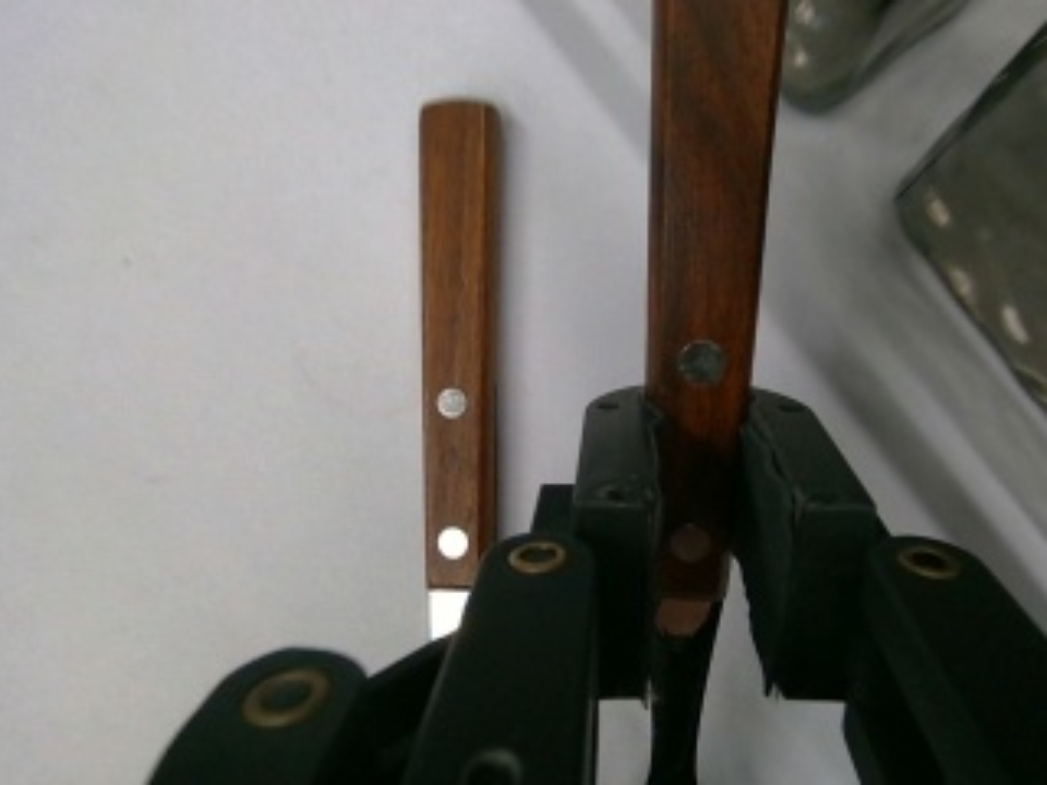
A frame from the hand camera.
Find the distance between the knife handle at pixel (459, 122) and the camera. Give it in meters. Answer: 0.142 m from the camera.
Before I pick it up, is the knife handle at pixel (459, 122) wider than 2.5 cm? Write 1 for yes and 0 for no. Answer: 0
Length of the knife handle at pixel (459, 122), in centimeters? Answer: About 9.6 cm, I think.
